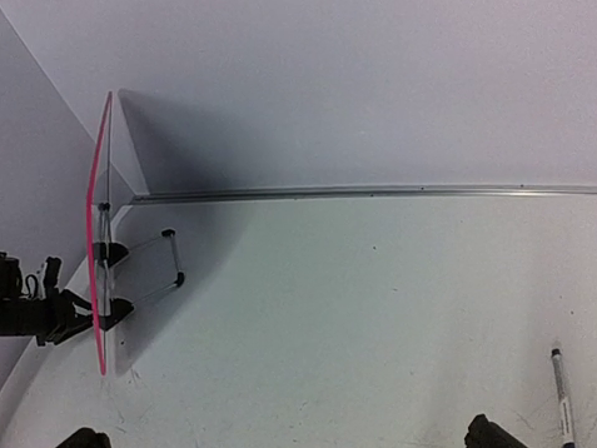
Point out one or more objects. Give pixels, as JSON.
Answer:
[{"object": "whiteboard", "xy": [90, 227]}, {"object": "wire stand", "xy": [150, 270]}]

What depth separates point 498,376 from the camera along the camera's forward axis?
15.40 inches

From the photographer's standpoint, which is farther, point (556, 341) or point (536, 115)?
point (536, 115)

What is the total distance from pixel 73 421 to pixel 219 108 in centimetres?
55.8

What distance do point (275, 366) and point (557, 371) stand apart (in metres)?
0.324

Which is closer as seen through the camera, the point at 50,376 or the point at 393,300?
the point at 393,300

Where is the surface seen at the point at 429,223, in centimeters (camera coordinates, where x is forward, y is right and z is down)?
(57.6, 18.1, -0.2)

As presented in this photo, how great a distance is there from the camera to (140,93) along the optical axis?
0.730 m

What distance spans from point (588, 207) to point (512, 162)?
0.125 metres

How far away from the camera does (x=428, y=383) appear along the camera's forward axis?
0.417m

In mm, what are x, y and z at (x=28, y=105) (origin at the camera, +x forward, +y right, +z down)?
(754, -559, -252)

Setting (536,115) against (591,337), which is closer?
(591,337)

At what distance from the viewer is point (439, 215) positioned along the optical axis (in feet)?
1.895

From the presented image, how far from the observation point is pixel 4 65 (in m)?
0.695

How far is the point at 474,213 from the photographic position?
0.556 m

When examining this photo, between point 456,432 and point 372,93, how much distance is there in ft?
1.411

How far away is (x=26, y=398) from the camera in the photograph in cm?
62.7

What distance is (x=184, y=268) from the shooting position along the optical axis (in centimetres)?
71.2
